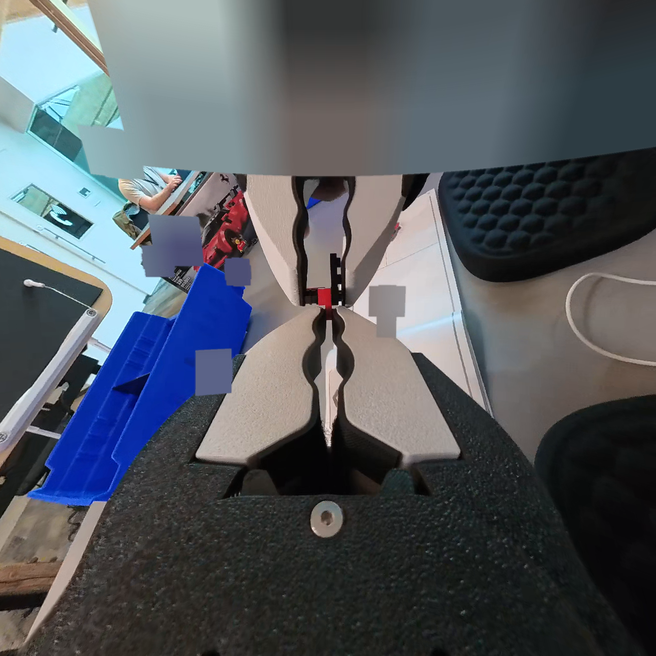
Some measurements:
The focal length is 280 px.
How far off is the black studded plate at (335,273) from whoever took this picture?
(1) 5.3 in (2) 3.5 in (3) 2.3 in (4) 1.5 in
1
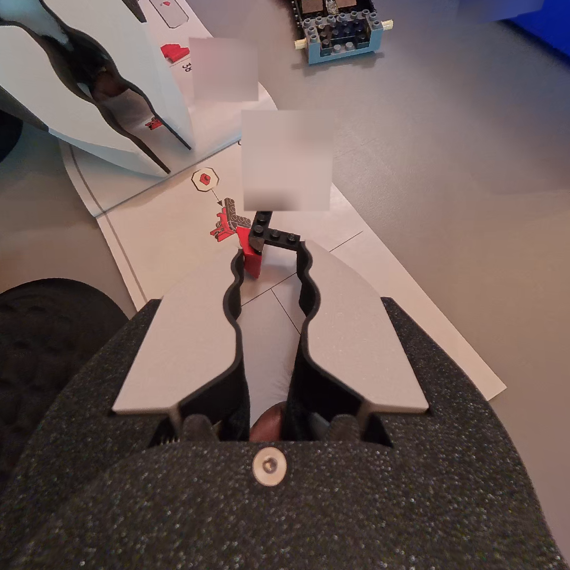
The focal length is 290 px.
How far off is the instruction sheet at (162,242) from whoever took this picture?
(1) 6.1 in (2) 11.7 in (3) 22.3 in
1
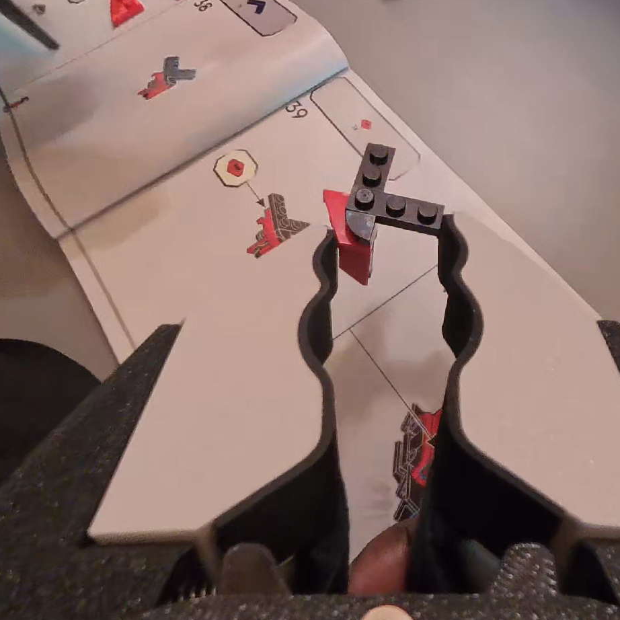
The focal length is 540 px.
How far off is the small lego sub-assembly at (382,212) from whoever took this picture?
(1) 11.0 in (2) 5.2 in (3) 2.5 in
2
